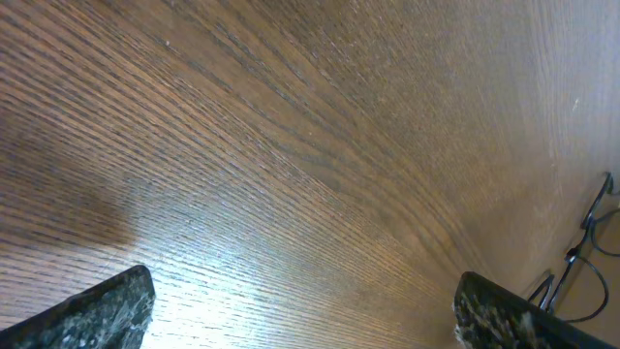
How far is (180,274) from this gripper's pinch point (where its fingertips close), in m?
0.05

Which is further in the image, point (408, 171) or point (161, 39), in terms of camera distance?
point (408, 171)

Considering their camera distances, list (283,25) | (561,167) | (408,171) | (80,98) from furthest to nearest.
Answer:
(561,167) → (408,171) → (283,25) → (80,98)

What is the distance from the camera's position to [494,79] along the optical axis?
209 mm

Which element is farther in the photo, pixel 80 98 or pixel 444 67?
pixel 444 67

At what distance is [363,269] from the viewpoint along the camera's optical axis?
0.19 m

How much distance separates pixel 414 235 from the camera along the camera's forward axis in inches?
8.42

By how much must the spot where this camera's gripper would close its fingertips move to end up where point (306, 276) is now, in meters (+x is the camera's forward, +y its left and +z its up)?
(0.068, 0.001, -0.019)

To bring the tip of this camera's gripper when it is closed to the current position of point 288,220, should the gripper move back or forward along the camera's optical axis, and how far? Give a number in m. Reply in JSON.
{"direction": "forward", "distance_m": 0.047}

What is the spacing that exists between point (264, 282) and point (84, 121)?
98mm

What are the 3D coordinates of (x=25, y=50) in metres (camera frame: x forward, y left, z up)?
(0.074, 0.068, 0.030)

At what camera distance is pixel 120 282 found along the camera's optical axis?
0.258 ft

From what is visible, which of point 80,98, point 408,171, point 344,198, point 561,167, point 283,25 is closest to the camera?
point 80,98

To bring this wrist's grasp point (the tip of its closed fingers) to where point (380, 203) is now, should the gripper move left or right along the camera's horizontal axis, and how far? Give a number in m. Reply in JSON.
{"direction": "right", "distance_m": 0.040}

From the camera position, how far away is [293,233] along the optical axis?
146mm

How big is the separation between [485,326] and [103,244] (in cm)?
11.5

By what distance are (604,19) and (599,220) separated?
1.882ft

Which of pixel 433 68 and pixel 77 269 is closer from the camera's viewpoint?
pixel 77 269

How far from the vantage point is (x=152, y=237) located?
10.8cm

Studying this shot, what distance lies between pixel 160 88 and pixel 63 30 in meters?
0.03

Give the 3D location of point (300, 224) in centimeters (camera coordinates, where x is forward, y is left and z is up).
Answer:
(14.7, 0.5, -2.3)

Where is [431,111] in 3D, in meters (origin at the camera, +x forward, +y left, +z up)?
(0.179, -0.069, 0.036)

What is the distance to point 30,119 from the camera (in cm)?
7.9

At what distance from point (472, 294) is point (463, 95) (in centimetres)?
14.2

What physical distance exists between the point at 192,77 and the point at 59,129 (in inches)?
1.50

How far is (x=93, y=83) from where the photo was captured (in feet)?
0.28

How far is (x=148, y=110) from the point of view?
0.09m
